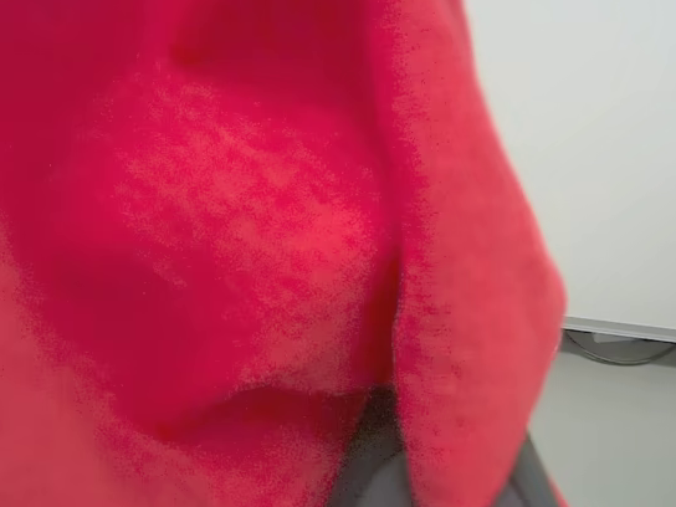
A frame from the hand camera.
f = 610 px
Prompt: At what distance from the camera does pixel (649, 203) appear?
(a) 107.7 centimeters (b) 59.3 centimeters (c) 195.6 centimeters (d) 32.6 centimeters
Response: b

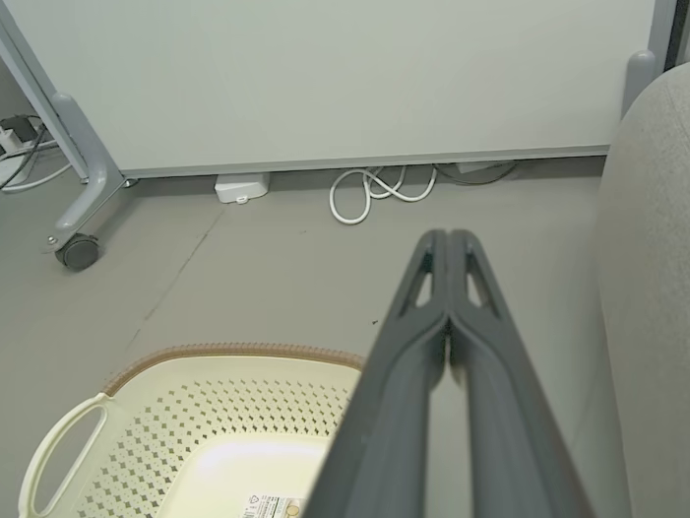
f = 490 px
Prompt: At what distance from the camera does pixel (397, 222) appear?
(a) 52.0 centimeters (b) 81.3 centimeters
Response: b

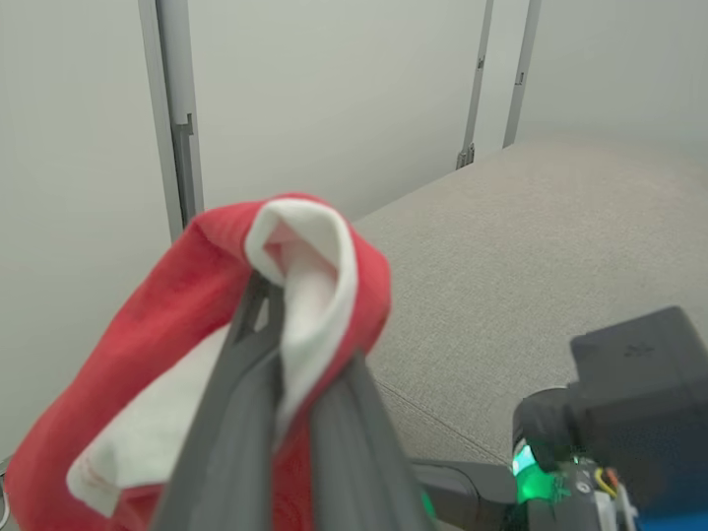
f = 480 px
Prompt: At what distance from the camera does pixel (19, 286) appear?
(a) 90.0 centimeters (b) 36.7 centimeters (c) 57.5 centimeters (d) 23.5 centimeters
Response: c

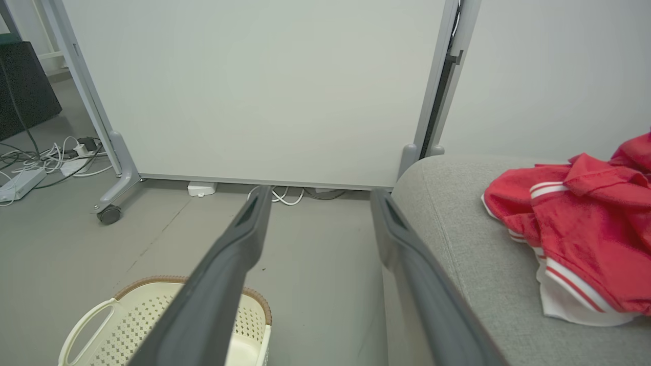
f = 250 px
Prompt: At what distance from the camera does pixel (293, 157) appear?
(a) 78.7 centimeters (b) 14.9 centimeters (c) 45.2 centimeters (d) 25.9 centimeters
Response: a

